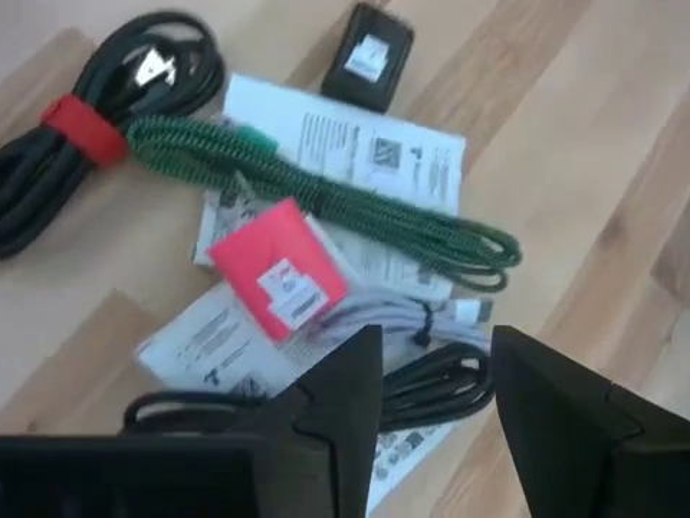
<question>so is the red strap at <63, 131> left of the tool tip or what
True or false?</question>
<answer>true</answer>
<question>whats the distance to the black adapter at <367, 56> from the gripper fingers
Give it in cm.</question>
<answer>14.6 centimetres from the fingertips.</answer>
<question>how far do the fingers have to go forward to get to the red strap at <63, 131>
Give it in cm.</question>
<answer>7.7 centimetres in the pointing direction.</answer>
